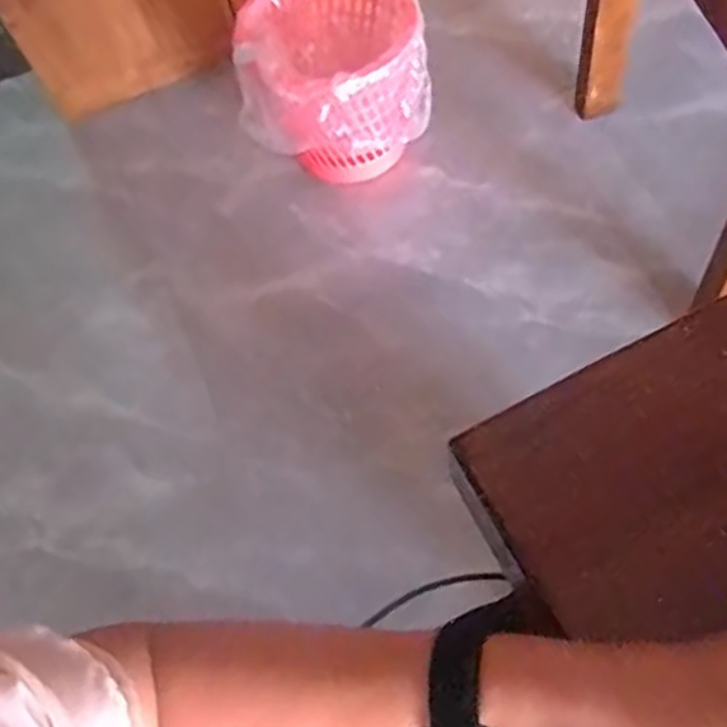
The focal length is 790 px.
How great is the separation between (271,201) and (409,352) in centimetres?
36.9

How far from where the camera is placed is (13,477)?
121.0 cm

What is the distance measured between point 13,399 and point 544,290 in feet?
2.753

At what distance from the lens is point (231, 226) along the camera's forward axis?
4.389 ft

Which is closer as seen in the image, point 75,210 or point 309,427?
point 309,427

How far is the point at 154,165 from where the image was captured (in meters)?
1.415

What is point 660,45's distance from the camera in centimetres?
148.3

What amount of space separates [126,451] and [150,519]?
11.7 cm

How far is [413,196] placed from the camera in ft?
4.329

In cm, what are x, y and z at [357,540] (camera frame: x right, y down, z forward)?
(-0.6, 25.1, 111.5)

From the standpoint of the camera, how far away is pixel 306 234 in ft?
4.295

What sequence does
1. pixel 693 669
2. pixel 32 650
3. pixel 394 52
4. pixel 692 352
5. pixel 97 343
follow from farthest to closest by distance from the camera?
pixel 97 343
pixel 394 52
pixel 692 352
pixel 32 650
pixel 693 669

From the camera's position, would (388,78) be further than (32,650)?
Yes

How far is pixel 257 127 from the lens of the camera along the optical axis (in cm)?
124.3

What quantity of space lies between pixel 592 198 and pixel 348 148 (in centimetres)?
41.2

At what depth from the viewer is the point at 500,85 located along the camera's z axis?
143.3 centimetres

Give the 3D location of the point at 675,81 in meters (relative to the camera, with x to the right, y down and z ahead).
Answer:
(0.575, -0.517, 1.413)

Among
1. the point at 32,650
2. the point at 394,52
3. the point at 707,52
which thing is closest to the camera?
the point at 32,650

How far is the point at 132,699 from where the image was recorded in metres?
0.326

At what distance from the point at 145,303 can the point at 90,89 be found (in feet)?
1.524

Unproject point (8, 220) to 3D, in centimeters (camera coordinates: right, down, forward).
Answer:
(-60.4, -24.4, 141.6)

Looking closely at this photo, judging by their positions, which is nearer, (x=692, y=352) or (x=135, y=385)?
(x=692, y=352)

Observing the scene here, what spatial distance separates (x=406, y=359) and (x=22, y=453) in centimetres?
58.9
